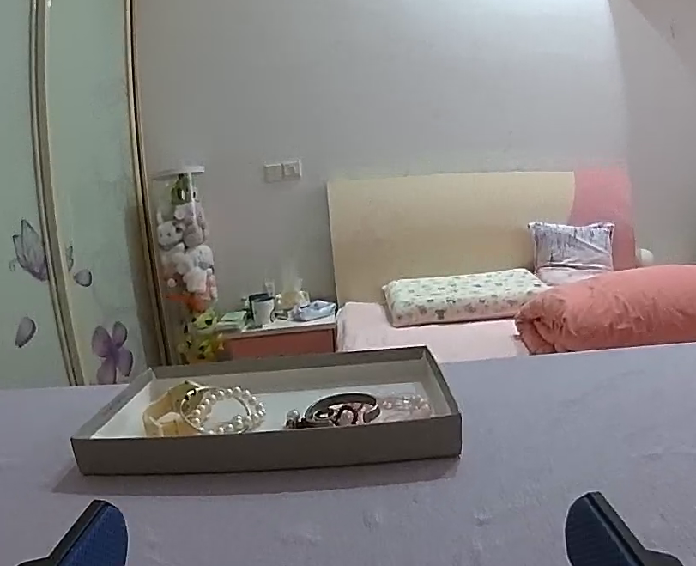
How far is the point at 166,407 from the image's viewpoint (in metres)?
0.497

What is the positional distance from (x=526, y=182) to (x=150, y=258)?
180.7 centimetres

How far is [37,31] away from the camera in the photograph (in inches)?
58.02

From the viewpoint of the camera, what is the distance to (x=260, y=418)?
1.615 feet

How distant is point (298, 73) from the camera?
236.7 cm

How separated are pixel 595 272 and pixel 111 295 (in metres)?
2.075

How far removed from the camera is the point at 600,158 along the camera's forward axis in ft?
7.852

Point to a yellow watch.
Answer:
(168, 410)

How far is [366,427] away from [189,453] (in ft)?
0.463

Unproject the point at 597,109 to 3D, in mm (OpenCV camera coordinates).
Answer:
(1241, -904, 2366)

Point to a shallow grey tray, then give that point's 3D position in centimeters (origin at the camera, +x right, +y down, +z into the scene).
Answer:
(263, 457), at (-6.5, 13.2, 38.6)

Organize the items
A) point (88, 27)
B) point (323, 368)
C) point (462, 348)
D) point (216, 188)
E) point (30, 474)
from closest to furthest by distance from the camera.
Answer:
point (30, 474) → point (323, 368) → point (462, 348) → point (88, 27) → point (216, 188)

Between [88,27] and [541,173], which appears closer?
[88,27]

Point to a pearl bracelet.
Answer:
[228, 411]

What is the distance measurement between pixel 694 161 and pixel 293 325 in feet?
7.469

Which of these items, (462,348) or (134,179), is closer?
(462,348)

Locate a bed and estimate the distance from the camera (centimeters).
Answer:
(640, 302), 124.4 centimeters

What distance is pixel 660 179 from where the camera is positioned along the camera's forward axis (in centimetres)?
239.7

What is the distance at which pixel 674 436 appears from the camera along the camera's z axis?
1.187ft

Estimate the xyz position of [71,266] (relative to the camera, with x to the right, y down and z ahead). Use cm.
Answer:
(-96.9, -8.0, 169.2)

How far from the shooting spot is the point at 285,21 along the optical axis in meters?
2.335
